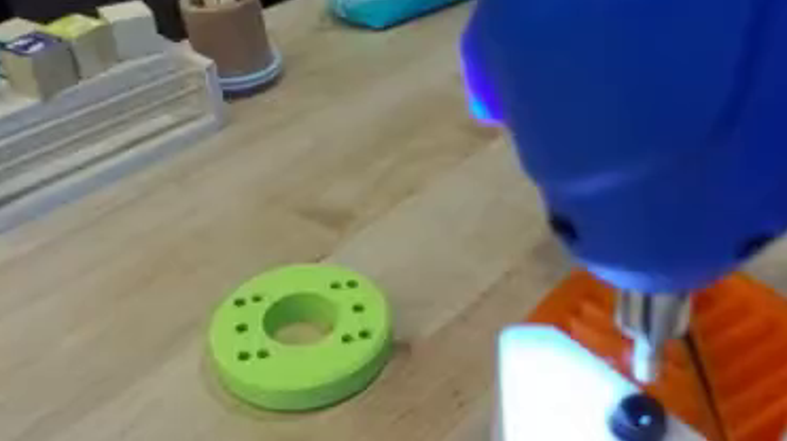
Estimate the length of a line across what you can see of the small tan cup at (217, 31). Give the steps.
Actual size ~ 5.8 cm
Edges: (188, 38), (264, 21)
Size in pixels = sqrt((264 - 188)**2 + (38 - 21)**2) = 78 px
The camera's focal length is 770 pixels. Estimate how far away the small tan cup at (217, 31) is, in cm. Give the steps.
Distance = focal length * actual size / size in pixels = 770 * 5.8 / 78 = 57.3 cm
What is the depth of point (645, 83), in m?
0.080
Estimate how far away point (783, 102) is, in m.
0.083
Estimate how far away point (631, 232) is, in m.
0.095
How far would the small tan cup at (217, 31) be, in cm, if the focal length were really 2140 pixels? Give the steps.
Distance = focal length * actual size / size in pixels = 2140 * 5.8 / 78 = 159.1 cm
